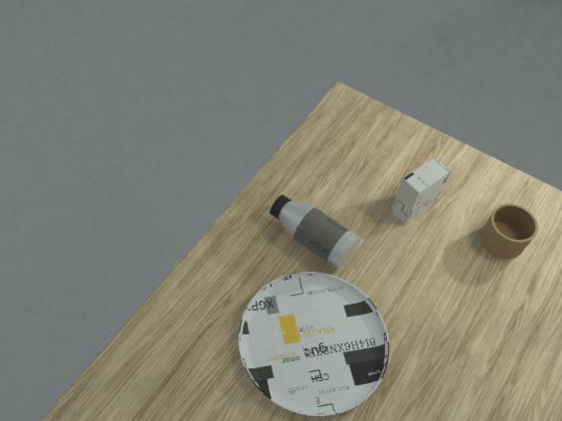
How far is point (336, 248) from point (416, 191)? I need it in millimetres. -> 120
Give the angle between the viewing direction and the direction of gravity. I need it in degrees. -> 33
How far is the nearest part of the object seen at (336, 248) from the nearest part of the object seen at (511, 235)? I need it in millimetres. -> 160
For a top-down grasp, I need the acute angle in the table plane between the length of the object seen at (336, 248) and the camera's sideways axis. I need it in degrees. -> 38
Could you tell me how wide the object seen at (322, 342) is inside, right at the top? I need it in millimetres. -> 169
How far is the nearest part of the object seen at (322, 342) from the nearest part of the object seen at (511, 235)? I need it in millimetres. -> 174
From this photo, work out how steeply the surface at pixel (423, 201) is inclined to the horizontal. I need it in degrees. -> 90
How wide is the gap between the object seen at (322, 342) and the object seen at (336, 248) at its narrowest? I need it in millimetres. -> 9
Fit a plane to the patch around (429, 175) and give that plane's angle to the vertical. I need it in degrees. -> 90
